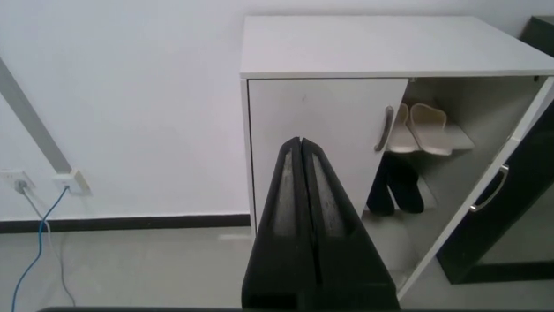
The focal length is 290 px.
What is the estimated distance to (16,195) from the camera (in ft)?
2.755

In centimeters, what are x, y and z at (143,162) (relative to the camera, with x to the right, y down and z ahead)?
(-35.7, 1.6, 77.6)

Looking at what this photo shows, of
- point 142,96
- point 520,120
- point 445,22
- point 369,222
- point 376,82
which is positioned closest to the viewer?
point 376,82

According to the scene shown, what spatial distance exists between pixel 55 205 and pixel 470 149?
1096 mm

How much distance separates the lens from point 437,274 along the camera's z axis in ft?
2.940

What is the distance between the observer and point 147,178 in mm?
815

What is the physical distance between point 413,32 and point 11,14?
710 mm

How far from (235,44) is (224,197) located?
1.550 ft

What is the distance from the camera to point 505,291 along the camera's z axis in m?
0.872

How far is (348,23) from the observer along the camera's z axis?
1.687ft

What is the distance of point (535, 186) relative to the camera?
22.54 inches

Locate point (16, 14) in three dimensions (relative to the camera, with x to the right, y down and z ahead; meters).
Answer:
(-0.470, -0.255, 0.529)

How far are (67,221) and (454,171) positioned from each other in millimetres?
1101

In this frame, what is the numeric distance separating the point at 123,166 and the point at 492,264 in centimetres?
107.0

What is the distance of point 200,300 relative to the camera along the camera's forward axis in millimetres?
813

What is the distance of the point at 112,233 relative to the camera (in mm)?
950

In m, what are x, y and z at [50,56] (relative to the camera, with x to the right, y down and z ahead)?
(-0.450, -0.198, 0.579)

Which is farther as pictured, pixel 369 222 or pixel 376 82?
pixel 369 222

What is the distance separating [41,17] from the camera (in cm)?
53.3

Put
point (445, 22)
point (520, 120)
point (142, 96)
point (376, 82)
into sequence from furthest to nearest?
point (142, 96), point (445, 22), point (520, 120), point (376, 82)

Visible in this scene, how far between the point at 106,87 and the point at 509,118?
0.770m

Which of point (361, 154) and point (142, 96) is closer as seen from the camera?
point (361, 154)
